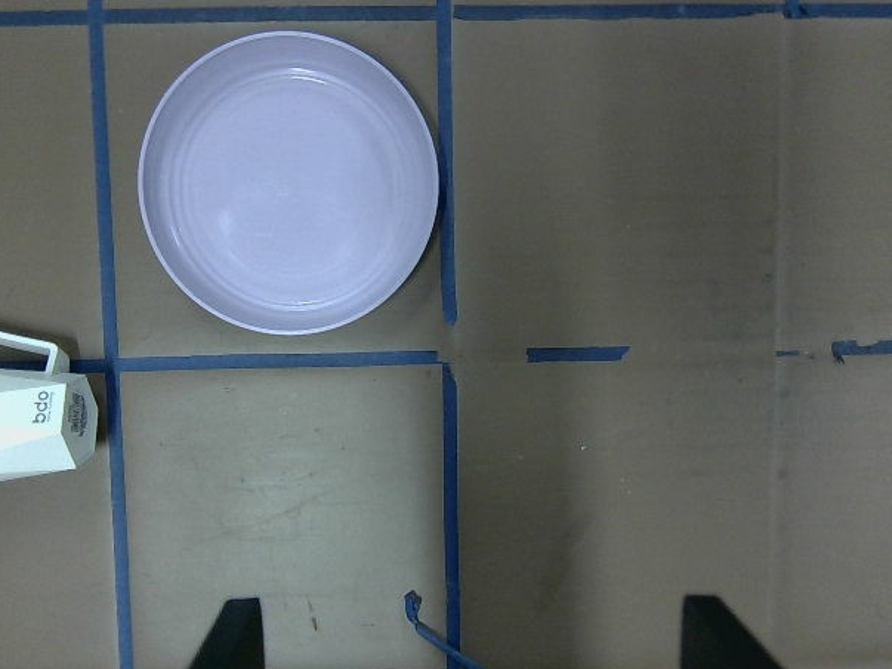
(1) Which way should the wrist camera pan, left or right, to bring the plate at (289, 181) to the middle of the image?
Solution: left
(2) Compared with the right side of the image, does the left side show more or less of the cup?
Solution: more
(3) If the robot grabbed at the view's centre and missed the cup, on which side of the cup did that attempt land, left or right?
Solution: right
